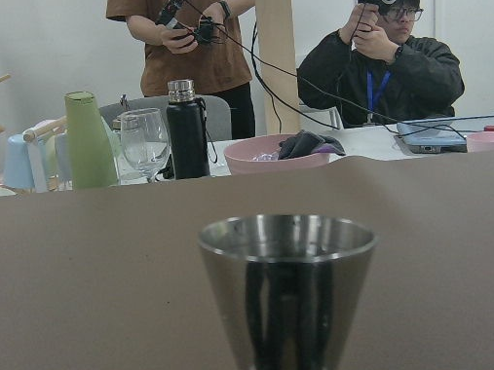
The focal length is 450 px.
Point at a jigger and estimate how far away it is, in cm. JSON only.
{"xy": [285, 275], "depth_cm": 13.4}
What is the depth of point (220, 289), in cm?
15.4
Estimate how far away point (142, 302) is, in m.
0.359
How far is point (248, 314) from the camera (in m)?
0.145
